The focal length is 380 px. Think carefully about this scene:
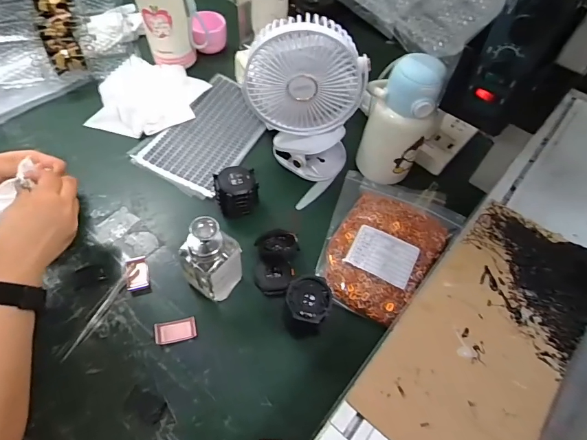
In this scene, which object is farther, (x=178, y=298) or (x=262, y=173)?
(x=262, y=173)

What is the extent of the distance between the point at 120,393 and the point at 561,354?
0.410m

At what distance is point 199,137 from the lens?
1.931ft

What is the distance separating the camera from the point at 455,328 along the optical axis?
0.306 m

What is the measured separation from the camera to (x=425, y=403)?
10.87 inches

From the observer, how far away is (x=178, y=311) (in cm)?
44.9

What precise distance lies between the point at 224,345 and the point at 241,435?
92mm

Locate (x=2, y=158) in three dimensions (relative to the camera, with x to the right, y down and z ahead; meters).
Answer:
(-0.357, -0.075, 0.469)

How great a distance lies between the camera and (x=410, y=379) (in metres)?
0.286

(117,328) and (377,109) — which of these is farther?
(377,109)

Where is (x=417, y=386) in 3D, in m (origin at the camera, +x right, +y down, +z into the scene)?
(0.092, 0.124, 0.283)

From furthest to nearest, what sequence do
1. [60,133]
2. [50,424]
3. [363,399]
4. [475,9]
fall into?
[60,133], [475,9], [50,424], [363,399]

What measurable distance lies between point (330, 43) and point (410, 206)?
238 millimetres

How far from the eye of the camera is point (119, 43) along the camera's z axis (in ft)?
2.218

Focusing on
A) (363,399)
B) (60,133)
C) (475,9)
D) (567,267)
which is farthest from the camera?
(60,133)

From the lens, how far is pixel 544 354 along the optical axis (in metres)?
0.294

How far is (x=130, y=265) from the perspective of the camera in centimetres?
47.3

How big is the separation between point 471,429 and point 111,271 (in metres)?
0.410

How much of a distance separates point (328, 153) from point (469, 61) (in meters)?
0.233

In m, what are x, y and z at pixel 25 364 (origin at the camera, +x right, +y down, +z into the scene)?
(-0.268, 0.144, 0.381)

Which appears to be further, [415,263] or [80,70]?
[80,70]

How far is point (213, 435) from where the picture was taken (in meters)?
0.387

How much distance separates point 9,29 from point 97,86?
18.4cm
